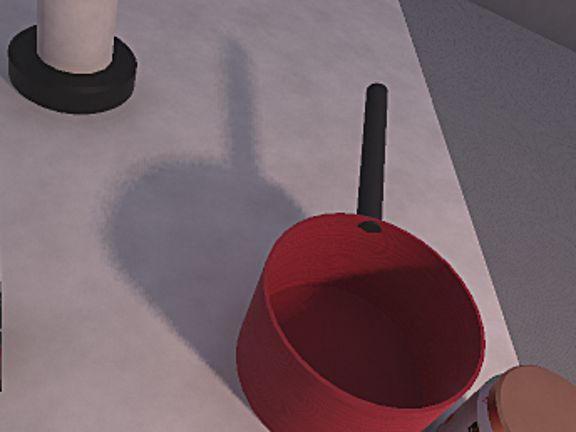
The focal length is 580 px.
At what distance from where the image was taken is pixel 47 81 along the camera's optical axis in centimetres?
57.2

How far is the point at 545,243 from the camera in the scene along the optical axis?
6.460 feet

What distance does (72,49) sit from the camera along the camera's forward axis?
1.877ft

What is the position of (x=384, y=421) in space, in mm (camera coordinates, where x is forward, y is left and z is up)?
(372, -61, -130)

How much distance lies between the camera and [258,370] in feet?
1.36

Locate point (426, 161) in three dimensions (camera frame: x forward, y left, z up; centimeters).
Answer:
(73.3, -17.5, 6.9)

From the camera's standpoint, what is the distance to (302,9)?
0.93m

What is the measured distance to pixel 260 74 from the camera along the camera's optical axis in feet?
2.49

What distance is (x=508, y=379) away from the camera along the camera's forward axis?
397 mm

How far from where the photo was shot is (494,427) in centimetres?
37.9

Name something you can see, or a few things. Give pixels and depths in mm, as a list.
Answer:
- pot [357, 327]: 516 mm
